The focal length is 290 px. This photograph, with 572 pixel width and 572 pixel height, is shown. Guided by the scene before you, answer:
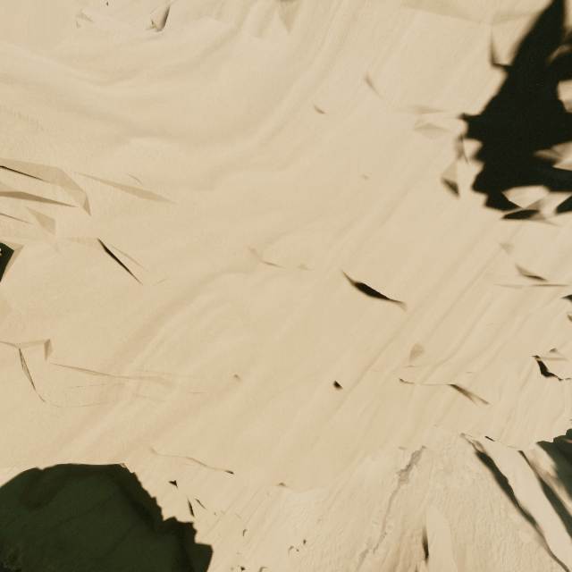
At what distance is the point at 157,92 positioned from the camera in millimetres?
5453

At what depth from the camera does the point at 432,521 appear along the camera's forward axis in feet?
70.6

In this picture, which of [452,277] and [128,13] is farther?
[128,13]

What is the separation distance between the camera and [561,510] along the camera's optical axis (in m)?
23.2

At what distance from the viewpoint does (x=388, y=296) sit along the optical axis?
8133 mm

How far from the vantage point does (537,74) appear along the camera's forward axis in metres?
6.91

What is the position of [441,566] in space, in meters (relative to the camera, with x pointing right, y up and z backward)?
(10.67, -19.29, -19.69)

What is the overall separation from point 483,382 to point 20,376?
12.2 metres

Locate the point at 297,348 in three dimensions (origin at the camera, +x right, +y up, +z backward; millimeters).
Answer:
(288, -1599, -7363)

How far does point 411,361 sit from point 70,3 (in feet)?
77.7

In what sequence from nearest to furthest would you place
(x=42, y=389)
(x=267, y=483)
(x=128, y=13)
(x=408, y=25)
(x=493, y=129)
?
(x=42, y=389) < (x=267, y=483) < (x=408, y=25) < (x=493, y=129) < (x=128, y=13)

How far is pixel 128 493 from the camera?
17.9 meters

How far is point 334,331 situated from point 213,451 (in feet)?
13.7

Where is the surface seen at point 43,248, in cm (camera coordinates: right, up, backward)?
(-405, 63, -477)

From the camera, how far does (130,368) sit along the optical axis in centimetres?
479

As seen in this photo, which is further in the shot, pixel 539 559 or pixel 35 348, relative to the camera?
pixel 539 559

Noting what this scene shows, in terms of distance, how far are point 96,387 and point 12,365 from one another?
1361mm

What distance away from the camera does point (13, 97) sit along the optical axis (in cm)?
384

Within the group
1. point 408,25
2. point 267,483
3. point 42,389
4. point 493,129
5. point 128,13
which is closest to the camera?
point 42,389

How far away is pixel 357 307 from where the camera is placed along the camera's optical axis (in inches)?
326

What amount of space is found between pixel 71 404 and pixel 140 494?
17.9 metres

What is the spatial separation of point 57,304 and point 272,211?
14.4 ft

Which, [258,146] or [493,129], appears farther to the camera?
[493,129]
